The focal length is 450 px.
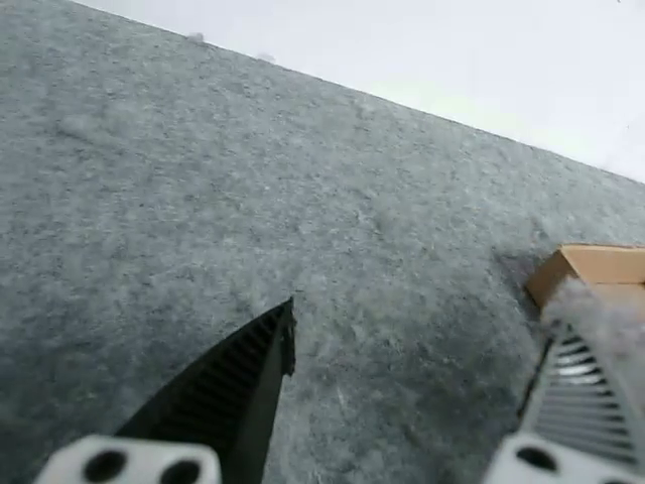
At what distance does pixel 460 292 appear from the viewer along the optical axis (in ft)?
0.930

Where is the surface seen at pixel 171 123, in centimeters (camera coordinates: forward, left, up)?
(30.4, 10.0, 8.0)

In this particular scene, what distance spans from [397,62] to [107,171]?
283 millimetres

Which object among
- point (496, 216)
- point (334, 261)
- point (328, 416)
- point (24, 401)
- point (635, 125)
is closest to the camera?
point (24, 401)

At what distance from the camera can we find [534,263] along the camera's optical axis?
0.332m

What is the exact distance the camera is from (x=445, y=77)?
0.436 metres

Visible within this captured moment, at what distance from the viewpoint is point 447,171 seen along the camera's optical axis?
38.1 cm

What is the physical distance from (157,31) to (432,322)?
32.2cm

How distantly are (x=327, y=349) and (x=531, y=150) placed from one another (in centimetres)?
35.1

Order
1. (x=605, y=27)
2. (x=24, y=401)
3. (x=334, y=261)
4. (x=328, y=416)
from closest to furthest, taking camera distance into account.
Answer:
(x=24, y=401)
(x=328, y=416)
(x=334, y=261)
(x=605, y=27)

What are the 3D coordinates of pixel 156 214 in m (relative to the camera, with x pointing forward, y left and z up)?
(0.247, 0.090, 0.016)

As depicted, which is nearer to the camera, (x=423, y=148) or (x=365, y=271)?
(x=365, y=271)

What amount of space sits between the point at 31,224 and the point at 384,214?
0.205 meters

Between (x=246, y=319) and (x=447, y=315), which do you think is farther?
(x=447, y=315)

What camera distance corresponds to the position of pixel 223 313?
0.718 ft

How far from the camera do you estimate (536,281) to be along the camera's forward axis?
1.002ft

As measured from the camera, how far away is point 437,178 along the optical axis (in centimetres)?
36.8

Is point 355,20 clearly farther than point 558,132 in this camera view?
No

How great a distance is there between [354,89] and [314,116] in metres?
0.078

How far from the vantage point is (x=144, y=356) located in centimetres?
19.3

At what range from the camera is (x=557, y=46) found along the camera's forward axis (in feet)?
1.369

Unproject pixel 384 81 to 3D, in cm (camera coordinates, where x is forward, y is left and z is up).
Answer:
(43.5, -6.0, 15.5)

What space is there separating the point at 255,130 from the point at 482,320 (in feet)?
0.661
